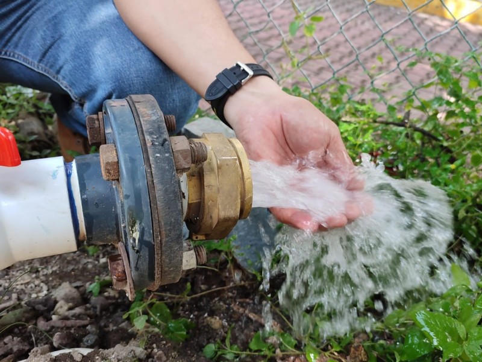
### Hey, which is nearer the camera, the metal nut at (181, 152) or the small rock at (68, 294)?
The metal nut

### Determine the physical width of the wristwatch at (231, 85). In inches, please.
1.0 in

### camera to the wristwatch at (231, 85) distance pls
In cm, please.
71.2 cm

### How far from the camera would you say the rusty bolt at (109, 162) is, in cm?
48.6 cm

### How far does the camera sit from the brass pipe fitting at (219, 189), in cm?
53.6 cm

